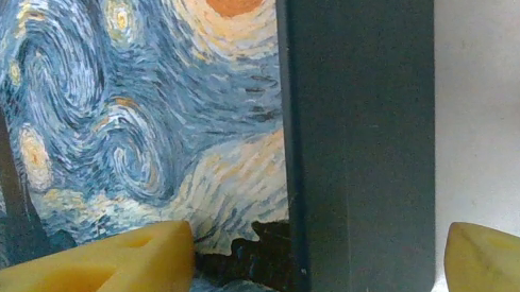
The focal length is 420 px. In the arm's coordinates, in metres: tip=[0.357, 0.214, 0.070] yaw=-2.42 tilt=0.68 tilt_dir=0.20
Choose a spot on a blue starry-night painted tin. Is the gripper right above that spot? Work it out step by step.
Blue starry-night painted tin: pixel (137, 83)
Going straight down, the gripper lands at: (320, 242)
Offset right in the picture ~ -0.040 m
Offset up in the picture ~ 0.035 m
Picture right, in the arm's axes = (cos(yaw), sin(yaw)) = (cos(-2.42), sin(-2.42)) = (-0.751, -0.661)
Picture up, in the arm's axes = (-sin(yaw), cos(yaw)) = (0.661, -0.751)
Move = offset right * picture right + offset up * picture up = -0.040 * (-0.751, -0.661) + 0.035 * (0.661, -0.751) = (0.053, 0.000) m
Target = tip + move = (0.357, 0.214) + (0.053, 0.000) = (0.410, 0.214) m
Distance to move = sqrt(0.053**2 + 0.000**2) = 0.053 m
Lined up (within 0.02 m)? 0.053 >= 0.02, so no
